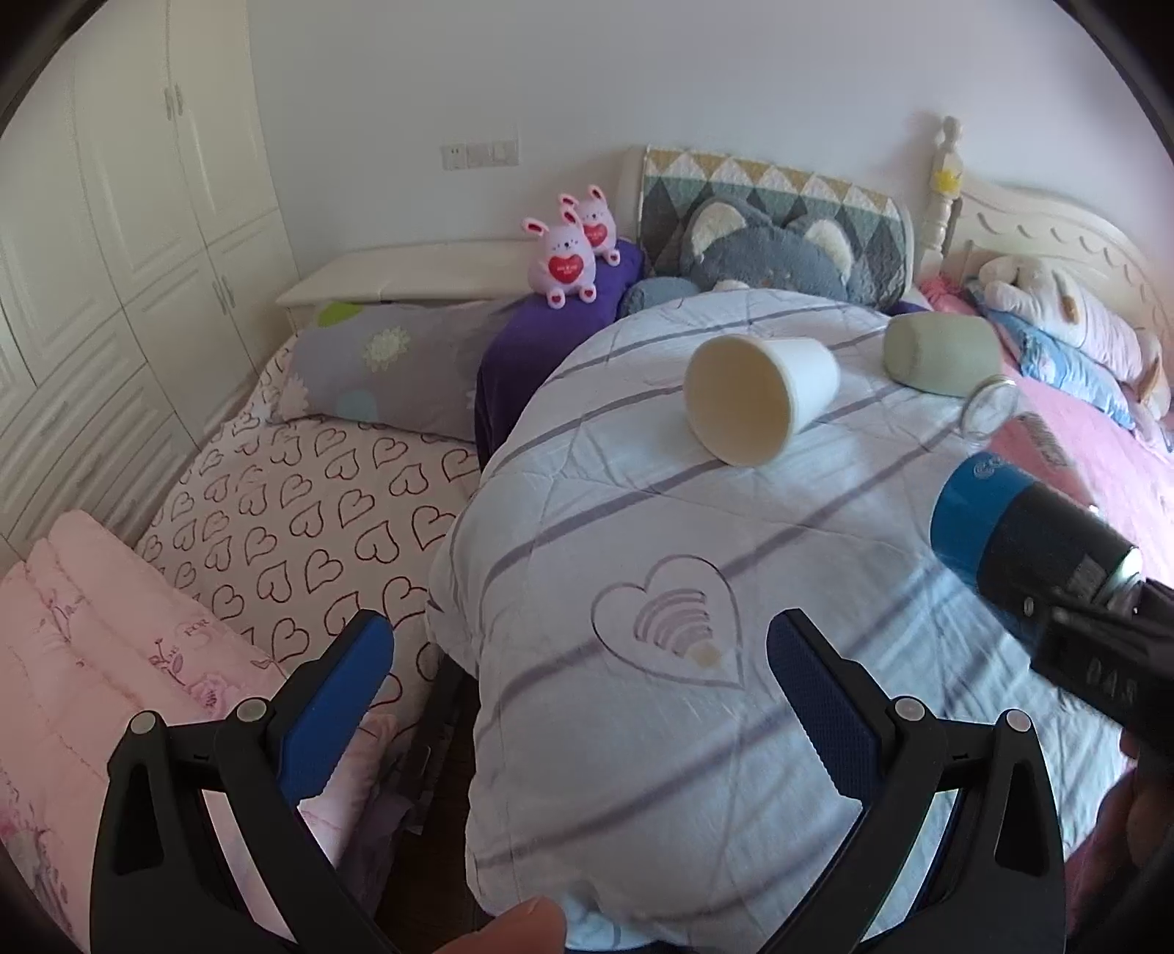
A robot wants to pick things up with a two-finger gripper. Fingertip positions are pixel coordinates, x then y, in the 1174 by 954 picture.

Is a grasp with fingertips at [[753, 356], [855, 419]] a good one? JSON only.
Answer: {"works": true}

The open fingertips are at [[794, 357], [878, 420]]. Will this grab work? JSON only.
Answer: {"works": false, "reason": "off_balance"}

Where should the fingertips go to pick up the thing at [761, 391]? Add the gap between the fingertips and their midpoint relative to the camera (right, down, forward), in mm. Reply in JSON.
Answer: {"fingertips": [[681, 357], [810, 431]], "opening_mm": 86, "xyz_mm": [90, -50, 229]}

